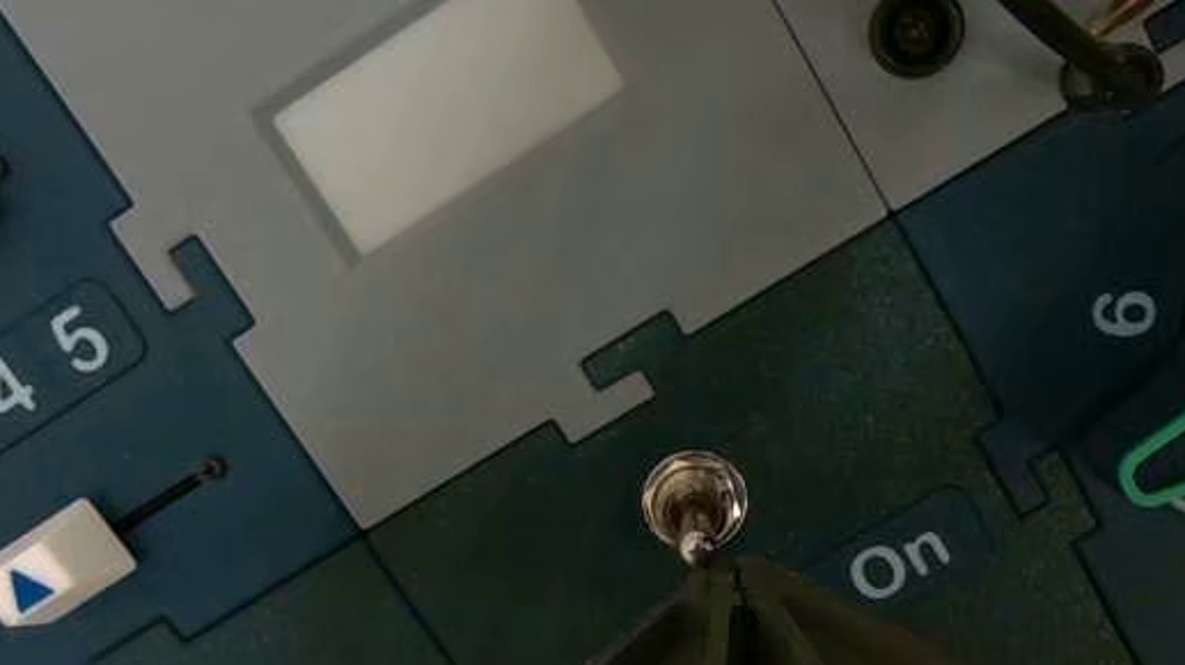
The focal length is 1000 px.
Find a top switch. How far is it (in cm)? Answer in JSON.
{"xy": [695, 507], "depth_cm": 16.1}
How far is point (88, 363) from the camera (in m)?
0.156
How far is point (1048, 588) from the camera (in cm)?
16.5
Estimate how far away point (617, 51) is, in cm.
14.8
